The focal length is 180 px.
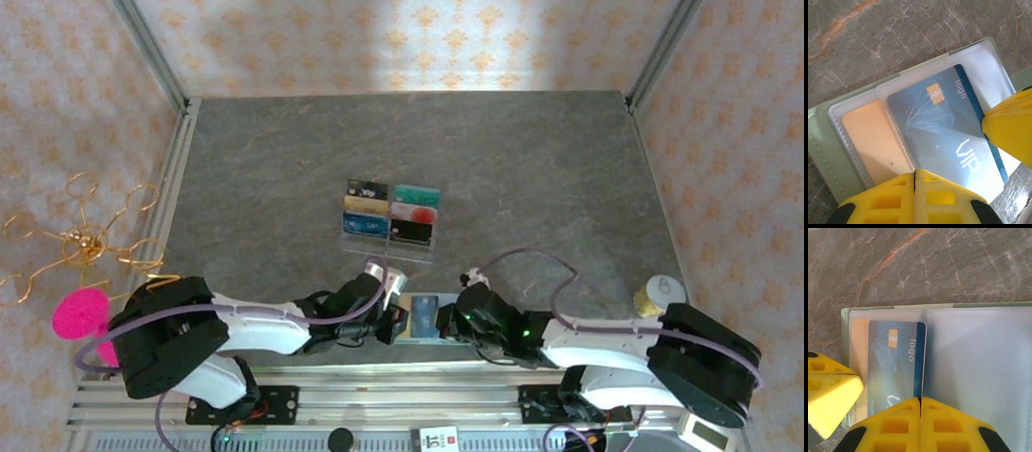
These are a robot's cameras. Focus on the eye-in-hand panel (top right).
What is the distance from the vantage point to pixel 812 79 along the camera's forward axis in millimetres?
90

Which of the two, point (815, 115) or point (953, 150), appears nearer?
point (815, 115)

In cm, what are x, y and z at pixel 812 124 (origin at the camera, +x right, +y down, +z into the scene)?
(-4.9, 0.6, 8.2)

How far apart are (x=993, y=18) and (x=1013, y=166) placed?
0.138 meters

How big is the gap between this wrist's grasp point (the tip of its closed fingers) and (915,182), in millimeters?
17

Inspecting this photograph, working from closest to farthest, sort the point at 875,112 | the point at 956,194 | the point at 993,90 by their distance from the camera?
1. the point at 956,194
2. the point at 875,112
3. the point at 993,90

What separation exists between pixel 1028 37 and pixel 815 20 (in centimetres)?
21.1

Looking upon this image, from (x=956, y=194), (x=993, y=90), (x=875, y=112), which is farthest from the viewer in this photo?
(x=993, y=90)

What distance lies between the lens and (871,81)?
0.105 meters

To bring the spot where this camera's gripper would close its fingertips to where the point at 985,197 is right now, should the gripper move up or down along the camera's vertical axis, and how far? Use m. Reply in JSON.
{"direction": "down", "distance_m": 0.018}

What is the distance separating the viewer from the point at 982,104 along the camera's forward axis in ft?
0.406

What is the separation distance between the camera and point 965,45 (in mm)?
151

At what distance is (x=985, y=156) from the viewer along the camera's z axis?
116mm

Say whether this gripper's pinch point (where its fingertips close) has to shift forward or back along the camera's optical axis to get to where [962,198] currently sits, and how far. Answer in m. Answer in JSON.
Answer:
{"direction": "back", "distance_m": 0.028}

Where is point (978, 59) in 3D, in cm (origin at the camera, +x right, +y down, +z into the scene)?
(4.3, -3.9, 13.8)

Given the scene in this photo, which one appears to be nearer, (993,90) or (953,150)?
(953,150)

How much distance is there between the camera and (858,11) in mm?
108

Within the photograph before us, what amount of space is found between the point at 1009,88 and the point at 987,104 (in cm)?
3.3

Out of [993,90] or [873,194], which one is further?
[993,90]

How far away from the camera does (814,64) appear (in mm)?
91

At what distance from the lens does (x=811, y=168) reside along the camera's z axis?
0.272ft

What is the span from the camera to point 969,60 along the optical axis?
0.132 metres

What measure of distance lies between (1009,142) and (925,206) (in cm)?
6.7

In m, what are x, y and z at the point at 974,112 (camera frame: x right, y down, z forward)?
(0.034, 0.000, 0.115)

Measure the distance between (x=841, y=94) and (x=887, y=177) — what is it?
4.9 cm

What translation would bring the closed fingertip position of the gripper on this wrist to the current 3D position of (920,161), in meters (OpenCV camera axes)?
(0.002, -0.009, 0.004)

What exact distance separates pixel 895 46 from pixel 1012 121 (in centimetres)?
8.2
